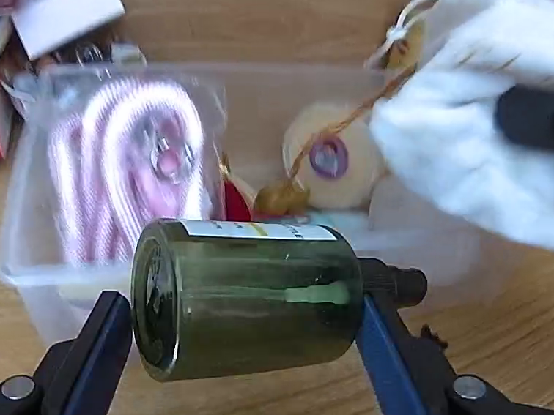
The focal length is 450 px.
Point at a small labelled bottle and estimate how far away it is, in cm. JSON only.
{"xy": [227, 298], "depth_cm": 10.0}
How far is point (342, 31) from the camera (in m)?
0.423
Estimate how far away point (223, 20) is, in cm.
37.7
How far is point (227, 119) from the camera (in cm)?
30.5
